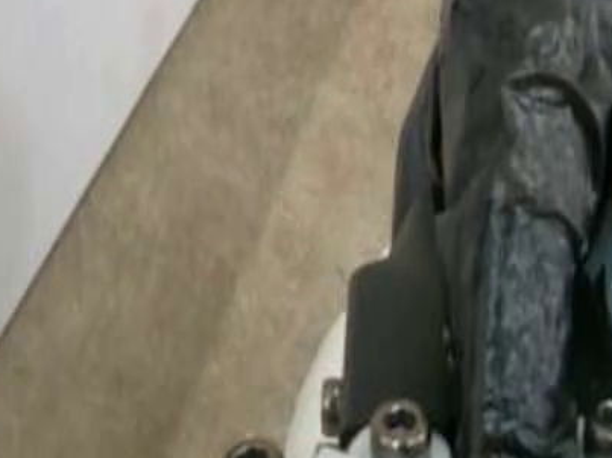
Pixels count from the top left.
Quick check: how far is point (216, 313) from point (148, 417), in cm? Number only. 8.1
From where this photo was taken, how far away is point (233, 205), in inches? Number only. 25.2
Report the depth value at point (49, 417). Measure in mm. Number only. 541
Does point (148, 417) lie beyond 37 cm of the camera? Yep
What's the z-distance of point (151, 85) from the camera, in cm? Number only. 68.6
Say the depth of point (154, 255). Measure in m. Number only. 0.610
